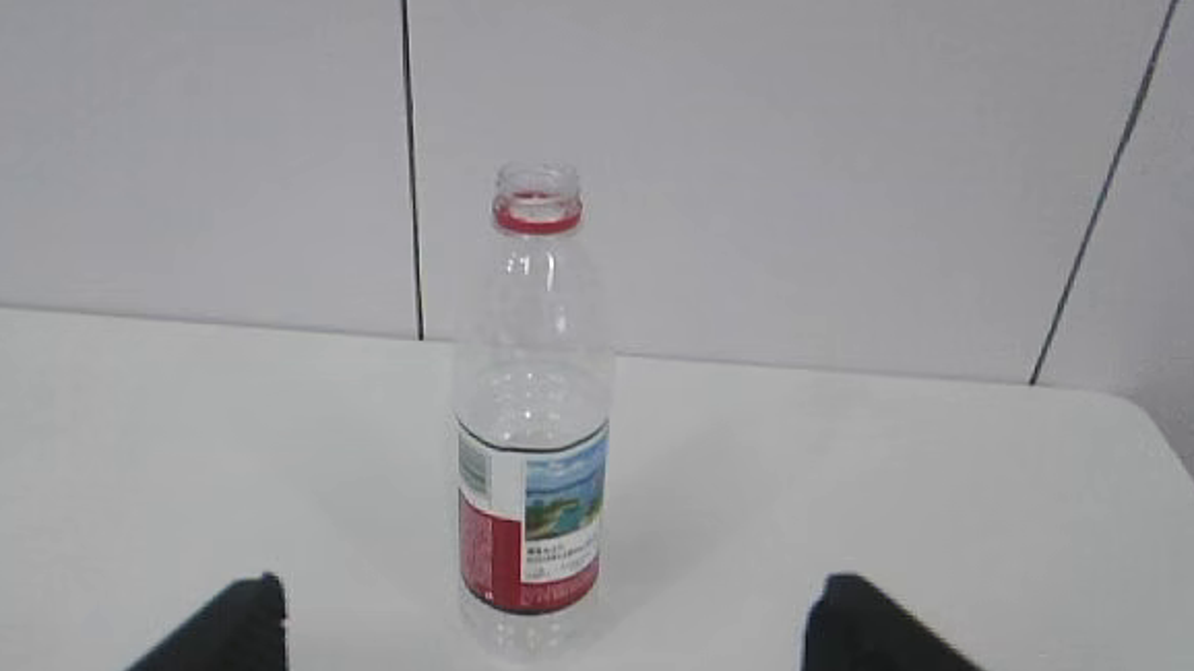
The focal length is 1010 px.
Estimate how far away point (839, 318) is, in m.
0.64
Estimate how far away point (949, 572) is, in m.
0.51
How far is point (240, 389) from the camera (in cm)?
62.4
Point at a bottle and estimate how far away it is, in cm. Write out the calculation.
Pixel: (531, 399)
Edge pixels: (455, 409), (608, 409)
Apparent span = 608 - 455 = 153 px
Real span ≈ 5.9 cm
Distance = focal length × real span / apparent span = 1010 × 5.9 / 153 = 38.9 cm
